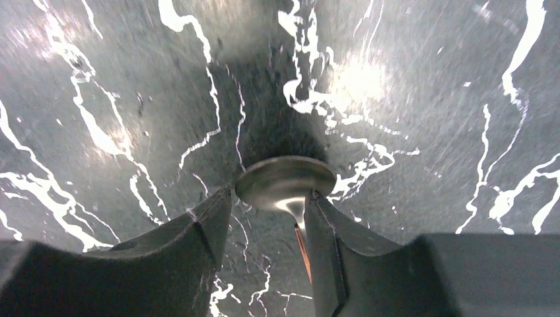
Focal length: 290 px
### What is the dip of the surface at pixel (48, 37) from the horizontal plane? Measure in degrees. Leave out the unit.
0

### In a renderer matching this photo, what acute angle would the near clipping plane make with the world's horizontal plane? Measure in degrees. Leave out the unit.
31

